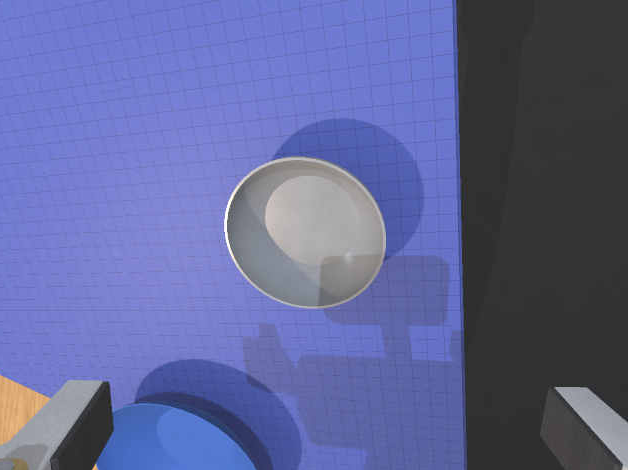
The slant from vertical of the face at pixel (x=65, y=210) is 90°.
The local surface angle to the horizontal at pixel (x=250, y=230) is 47°.
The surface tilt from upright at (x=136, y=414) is 48°.
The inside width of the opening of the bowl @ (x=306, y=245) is 8.9 cm.
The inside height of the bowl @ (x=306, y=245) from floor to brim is 2.4 cm.
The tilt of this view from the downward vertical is 27°.
